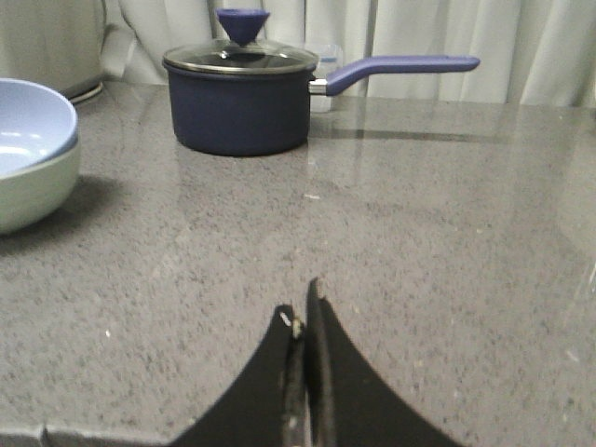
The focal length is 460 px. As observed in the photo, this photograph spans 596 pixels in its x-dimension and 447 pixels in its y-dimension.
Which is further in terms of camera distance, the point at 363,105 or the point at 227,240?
the point at 363,105

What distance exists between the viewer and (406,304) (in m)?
0.273

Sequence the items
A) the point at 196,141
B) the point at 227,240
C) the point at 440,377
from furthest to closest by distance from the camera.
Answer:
the point at 196,141 → the point at 227,240 → the point at 440,377

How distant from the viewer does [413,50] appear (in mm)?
692

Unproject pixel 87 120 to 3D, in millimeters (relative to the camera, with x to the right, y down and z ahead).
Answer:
(-258, -114, 573)

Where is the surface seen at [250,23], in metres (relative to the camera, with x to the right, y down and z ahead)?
(-0.045, -0.191, 0.467)

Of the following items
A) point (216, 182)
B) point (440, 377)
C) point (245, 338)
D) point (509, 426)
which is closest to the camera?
point (509, 426)

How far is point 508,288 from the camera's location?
290 mm

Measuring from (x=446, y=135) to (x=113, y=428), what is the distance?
1.607 feet

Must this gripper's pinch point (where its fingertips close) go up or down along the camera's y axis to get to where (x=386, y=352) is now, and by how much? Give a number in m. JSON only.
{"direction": "down", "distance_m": 0.040}

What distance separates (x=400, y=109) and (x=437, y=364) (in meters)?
0.494

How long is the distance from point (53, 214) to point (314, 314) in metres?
0.320

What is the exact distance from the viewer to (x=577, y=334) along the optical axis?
25.4 centimetres

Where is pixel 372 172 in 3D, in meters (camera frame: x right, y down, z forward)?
(0.077, -0.039, 0.452)

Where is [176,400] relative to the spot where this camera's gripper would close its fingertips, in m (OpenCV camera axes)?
(-0.057, 0.053, 0.092)

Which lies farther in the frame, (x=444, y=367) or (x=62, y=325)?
(x=62, y=325)

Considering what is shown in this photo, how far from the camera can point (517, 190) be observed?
423 millimetres

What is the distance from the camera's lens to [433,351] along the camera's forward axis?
23.9 cm

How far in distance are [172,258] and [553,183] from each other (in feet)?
1.169

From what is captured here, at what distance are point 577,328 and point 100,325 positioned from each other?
0.264 meters

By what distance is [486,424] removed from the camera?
0.202 metres

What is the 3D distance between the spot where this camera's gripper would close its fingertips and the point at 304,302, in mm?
157

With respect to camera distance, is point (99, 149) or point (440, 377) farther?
point (99, 149)

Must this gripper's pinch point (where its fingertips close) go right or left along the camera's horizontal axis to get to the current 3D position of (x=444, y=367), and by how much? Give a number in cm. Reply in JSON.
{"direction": "right", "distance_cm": 7.1}

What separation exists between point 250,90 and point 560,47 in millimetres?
488

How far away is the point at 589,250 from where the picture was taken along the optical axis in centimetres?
33.2

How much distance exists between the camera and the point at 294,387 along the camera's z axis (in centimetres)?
8.2
